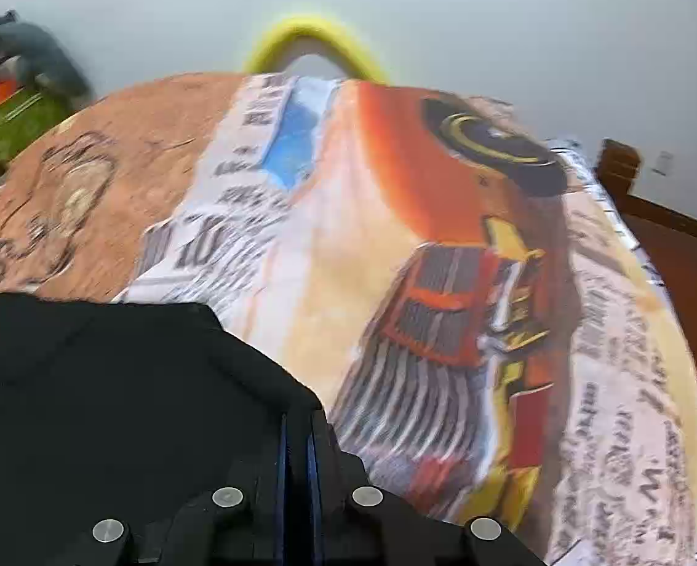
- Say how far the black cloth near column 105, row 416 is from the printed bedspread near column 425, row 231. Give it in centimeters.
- They're about 22.8 cm apart.
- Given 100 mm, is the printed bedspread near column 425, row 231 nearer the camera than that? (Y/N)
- N.
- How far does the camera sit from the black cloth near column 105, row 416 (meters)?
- Roughly 0.129 m from the viewpoint.
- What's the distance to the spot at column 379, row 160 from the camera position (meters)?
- About 0.324 m.
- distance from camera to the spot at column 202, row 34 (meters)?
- 0.964 m from the camera.
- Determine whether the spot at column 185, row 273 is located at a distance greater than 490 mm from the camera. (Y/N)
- N.
